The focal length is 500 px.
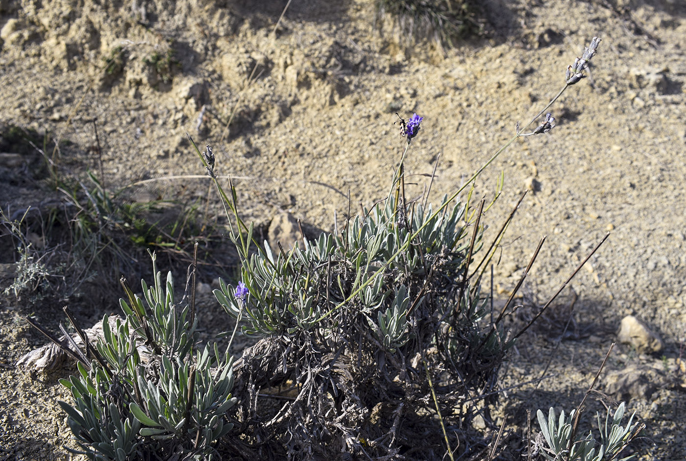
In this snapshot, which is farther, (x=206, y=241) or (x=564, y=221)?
(x=564, y=221)

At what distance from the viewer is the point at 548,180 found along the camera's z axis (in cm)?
403

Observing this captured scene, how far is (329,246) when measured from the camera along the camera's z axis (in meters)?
1.96

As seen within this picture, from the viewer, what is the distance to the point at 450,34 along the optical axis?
16.4 ft

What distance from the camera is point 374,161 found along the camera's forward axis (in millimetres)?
4258

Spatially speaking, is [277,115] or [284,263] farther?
[277,115]

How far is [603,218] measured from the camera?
3.75m

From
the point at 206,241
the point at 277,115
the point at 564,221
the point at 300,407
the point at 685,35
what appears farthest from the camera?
the point at 685,35

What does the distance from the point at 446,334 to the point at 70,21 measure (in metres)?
4.53

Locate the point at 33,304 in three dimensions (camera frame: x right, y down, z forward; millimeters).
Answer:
(-1552, 371, 2496)

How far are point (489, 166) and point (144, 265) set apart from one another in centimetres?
280

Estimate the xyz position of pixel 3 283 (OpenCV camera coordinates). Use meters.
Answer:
(-1.71, 0.27, 2.51)

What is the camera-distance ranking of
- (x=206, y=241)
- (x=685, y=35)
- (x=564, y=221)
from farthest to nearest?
(x=685, y=35) > (x=564, y=221) > (x=206, y=241)

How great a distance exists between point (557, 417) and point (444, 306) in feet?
3.40

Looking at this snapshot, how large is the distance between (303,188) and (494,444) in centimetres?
272

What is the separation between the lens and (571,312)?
3096 mm

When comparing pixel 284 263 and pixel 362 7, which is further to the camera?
pixel 362 7

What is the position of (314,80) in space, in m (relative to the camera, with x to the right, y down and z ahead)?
(-0.26, -1.39, 4.61)

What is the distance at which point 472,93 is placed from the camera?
467cm

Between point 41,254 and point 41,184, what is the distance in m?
0.88

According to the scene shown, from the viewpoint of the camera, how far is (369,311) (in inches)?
74.4

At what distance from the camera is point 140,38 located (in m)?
4.56

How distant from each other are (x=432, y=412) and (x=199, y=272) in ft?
5.64
